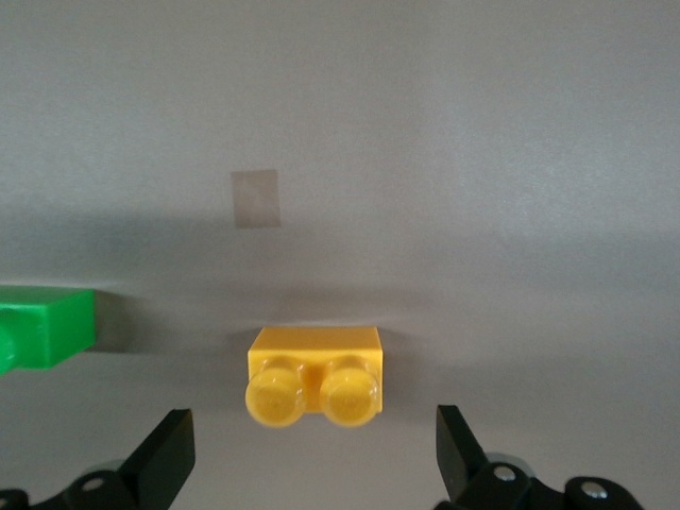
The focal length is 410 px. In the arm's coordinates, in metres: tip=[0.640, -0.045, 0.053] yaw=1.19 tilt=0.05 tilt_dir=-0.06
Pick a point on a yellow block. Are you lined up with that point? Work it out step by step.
Yellow block: pixel (324, 371)
Going straight down, the gripper lands at: (318, 401)
Gap right in the image ≈ 0.002 m
Gap up in the image ≈ 0.007 m
Image right, in the arm's axes = (cos(yaw), sin(yaw)) = (cos(1.19), sin(1.19)) = (0.372, 0.928)
Image up, in the arm's axes = (-sin(yaw), cos(yaw)) = (-0.928, 0.372)
Move = gap right * image right + gap up * image up = 0.002 * (0.372, 0.928) + 0.007 * (-0.928, 0.372) = (-0.006, 0.004) m
Target = tip + move = (0.640, -0.045) + (-0.006, 0.004) = (0.634, -0.041) m
Distance to move = sqrt((-0.006)^2 + 0.004^2) = 0.007 m
Lined up (within 0.02 m)? 0.007 < 0.02, so yes
